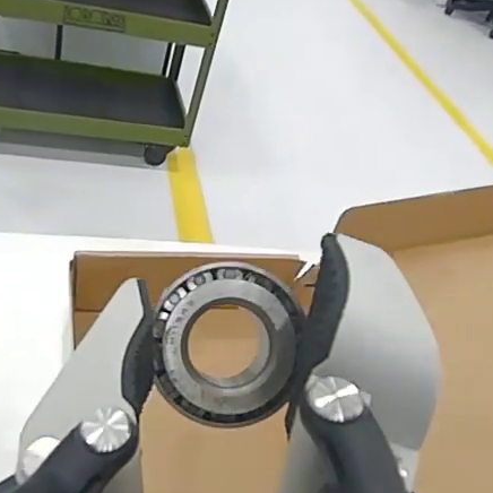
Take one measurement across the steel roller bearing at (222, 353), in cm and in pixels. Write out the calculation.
True span: about 3.6 cm
Edges: (210, 424), (238, 264)
Apparent span = sqrt((238 - 210)^2 + (424 - 264)^2) = 162 px
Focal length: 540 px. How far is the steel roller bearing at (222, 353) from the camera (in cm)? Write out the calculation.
Distance from the camera = focal length * true span / apparent span = 540 * 3.6 / 162 = 12.0 cm
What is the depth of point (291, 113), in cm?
188.9
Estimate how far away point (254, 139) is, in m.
1.741
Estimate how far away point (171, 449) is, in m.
0.406
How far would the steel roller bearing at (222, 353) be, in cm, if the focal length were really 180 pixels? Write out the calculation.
Distance from the camera = focal length * true span / apparent span = 180 * 3.6 / 162 = 4.0 cm
